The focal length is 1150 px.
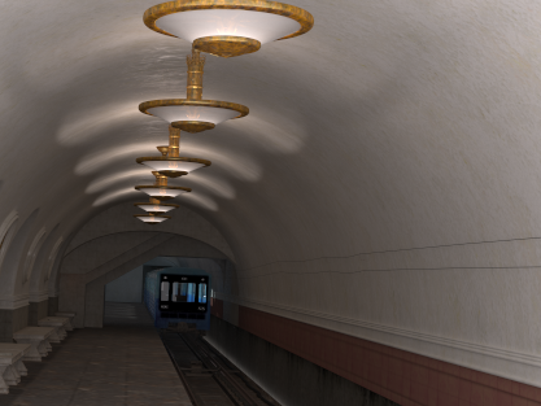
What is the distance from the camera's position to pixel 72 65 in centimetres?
1099

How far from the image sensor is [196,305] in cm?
4482

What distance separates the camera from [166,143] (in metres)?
19.7

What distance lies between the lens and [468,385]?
11.6 meters

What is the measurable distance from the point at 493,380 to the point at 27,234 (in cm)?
1229

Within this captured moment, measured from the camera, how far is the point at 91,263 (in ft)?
115

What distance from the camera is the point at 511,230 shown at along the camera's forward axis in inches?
393

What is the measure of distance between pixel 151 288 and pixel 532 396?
150 ft

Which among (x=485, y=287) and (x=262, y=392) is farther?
(x=262, y=392)

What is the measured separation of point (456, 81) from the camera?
358 inches

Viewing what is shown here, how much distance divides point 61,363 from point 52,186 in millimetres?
3821

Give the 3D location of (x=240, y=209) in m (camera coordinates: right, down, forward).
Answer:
(-0.68, 0.15, 26.04)

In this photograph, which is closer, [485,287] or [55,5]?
[55,5]

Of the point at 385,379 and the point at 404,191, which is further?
the point at 385,379

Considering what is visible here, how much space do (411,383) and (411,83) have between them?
5.07 m

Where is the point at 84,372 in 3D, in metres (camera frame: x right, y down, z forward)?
(-3.19, 2.94, 19.60)

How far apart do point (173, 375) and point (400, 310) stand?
6668 mm

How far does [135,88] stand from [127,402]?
4442mm

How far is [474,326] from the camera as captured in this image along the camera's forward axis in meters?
11.5

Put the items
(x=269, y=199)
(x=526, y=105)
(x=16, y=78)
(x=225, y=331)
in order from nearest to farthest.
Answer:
(x=526, y=105)
(x=16, y=78)
(x=269, y=199)
(x=225, y=331)

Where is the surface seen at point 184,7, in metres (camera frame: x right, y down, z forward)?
(-0.48, -1.09, 6.46)

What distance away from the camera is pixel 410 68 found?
9.56 m

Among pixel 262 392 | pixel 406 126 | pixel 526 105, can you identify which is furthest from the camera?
pixel 262 392
